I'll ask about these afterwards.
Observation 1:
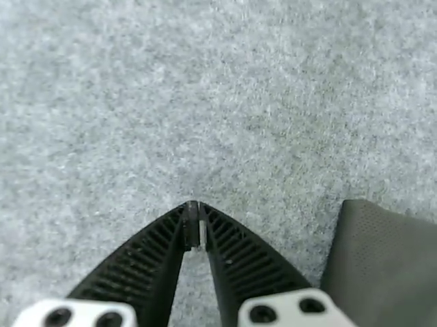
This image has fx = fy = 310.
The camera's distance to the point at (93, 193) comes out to 11.9 cm.
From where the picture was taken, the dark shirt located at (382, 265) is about 12.8 cm away.
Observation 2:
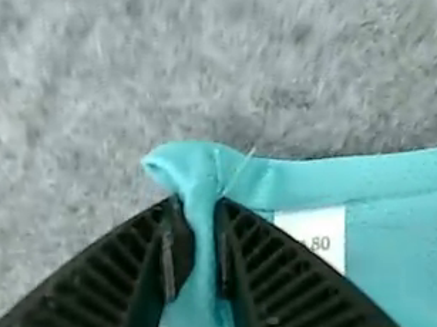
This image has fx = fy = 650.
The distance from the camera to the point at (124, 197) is 13.6 cm.
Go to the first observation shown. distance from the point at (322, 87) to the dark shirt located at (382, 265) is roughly 7.7 cm
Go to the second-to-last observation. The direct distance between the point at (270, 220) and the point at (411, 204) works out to 6.5 cm.
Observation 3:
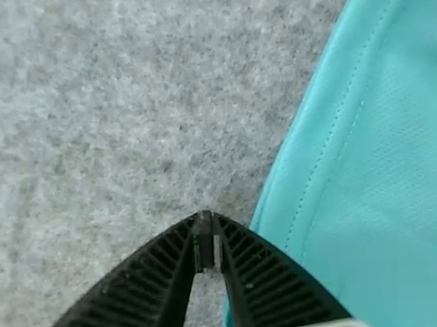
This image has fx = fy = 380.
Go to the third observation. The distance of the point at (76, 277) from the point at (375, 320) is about 10.2 cm.
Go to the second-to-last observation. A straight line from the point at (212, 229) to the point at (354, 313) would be 4.0 cm long.
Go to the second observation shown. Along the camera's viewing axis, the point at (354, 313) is 9.6 cm out.
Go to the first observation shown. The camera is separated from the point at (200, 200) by 12.4 cm.
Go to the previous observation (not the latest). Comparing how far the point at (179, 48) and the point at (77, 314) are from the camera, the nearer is the point at (77, 314).
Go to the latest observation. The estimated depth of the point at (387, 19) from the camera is 11.4 cm.
